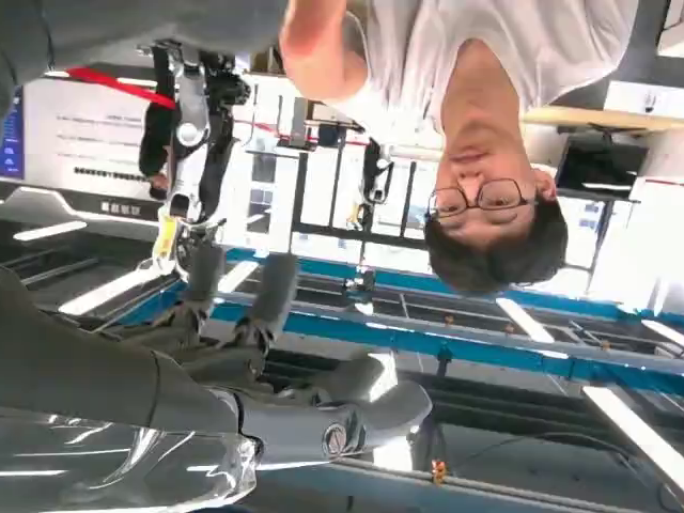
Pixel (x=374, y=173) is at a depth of 4.07m.
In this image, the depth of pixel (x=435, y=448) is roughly 3.39m.
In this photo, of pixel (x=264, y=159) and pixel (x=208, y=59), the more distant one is pixel (x=264, y=159).
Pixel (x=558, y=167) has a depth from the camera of 2.70m.
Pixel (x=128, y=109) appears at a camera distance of 6.91m.
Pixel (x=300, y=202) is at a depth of 8.09m.
